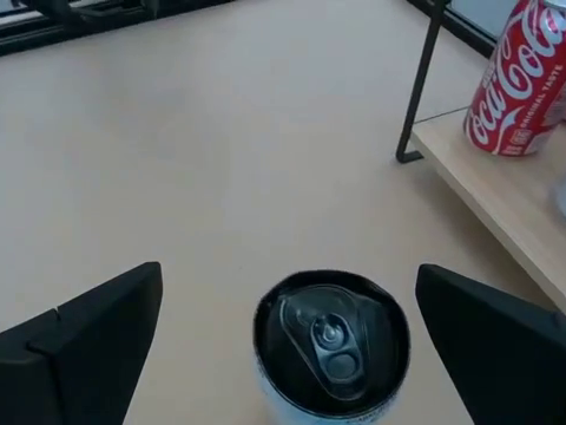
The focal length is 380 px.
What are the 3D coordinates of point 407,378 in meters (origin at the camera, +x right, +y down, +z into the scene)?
(0.089, 0.119, 0.280)

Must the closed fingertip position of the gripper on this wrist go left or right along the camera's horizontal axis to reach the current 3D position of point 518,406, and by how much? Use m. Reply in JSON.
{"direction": "right", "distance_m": 0.042}

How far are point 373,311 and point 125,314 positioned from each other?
0.090 metres

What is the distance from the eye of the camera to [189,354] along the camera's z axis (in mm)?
291

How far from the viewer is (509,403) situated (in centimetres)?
7.6

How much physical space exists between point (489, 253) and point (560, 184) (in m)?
0.077

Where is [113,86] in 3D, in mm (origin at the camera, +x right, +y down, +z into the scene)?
(-238, -176, 517)

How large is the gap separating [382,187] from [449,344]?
325 millimetres

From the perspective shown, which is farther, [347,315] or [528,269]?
[528,269]

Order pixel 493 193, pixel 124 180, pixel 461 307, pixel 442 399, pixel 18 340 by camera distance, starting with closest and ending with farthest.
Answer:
pixel 18 340, pixel 461 307, pixel 442 399, pixel 493 193, pixel 124 180

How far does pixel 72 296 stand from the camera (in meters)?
0.325

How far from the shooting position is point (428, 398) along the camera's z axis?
0.888 feet

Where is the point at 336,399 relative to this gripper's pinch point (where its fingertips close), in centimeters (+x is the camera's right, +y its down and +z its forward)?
(1.5, 4.1, 1.4)

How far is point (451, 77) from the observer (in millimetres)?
511

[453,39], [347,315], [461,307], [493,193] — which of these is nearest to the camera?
[461,307]

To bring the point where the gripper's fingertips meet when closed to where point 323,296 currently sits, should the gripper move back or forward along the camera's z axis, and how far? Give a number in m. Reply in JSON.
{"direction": "forward", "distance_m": 0.033}

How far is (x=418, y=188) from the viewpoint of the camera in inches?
15.94

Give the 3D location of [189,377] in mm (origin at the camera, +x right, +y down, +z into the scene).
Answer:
(-70, 123, 280)

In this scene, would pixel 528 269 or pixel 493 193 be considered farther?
pixel 493 193

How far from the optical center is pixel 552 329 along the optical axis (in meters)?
0.071

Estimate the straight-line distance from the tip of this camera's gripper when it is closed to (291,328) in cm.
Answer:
3.5

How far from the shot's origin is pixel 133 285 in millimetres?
85

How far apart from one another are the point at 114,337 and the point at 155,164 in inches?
14.80

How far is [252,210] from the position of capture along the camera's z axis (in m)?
0.389

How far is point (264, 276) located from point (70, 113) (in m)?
0.354

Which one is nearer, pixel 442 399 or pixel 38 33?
pixel 442 399
